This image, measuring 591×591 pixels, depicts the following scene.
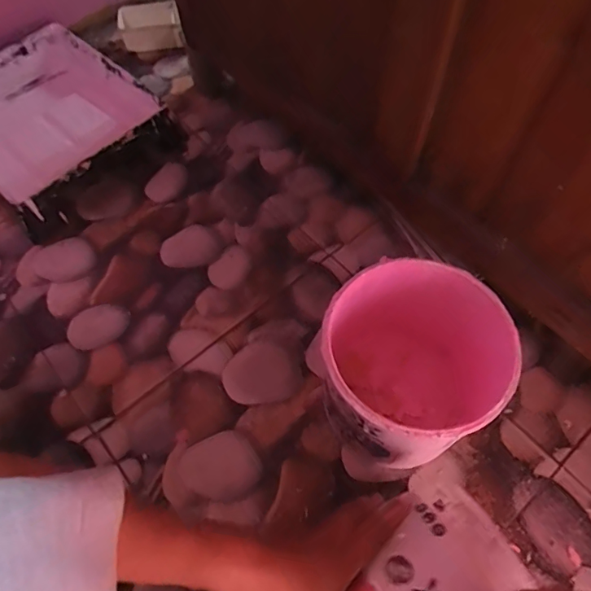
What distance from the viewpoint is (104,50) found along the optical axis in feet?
3.32

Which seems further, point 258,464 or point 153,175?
point 153,175

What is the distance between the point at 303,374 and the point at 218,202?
0.32 m

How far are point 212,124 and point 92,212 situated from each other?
0.849ft

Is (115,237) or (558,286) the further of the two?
(115,237)

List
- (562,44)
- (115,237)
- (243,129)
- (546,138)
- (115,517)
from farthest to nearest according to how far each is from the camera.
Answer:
1. (243,129)
2. (115,237)
3. (546,138)
4. (562,44)
5. (115,517)

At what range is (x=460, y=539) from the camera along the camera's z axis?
1.247ft

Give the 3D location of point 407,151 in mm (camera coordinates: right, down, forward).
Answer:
(129, -167, 548)

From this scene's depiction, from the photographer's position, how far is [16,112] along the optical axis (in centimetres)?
96.6

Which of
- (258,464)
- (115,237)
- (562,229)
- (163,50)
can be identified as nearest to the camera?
(562,229)

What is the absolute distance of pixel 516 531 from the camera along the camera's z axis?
0.53 meters

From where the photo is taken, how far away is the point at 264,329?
66.1 cm

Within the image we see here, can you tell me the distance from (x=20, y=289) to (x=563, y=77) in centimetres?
74.2

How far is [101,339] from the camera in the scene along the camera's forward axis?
0.67 m

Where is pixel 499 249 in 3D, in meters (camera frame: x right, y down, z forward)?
(0.228, -0.052, 0.532)

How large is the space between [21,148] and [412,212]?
0.90m

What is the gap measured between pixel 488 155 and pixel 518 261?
0.420 ft

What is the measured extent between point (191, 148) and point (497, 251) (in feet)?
1.77

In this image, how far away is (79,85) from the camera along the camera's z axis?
0.96 metres

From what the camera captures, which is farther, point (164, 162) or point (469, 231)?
point (164, 162)

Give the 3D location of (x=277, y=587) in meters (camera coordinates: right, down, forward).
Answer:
(-0.012, 0.208, 0.338)

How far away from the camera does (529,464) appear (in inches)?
22.03

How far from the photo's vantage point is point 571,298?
1.637 feet
